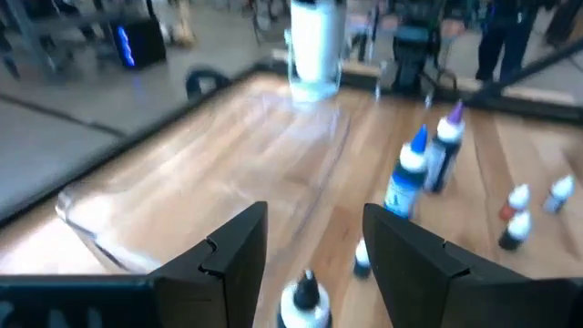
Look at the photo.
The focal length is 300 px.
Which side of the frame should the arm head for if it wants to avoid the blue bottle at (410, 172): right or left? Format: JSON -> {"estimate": "left"}
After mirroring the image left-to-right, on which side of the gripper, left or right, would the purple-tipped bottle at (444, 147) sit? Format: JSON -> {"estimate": "left"}
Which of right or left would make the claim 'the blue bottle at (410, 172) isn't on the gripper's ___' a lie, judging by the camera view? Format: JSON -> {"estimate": "right"}
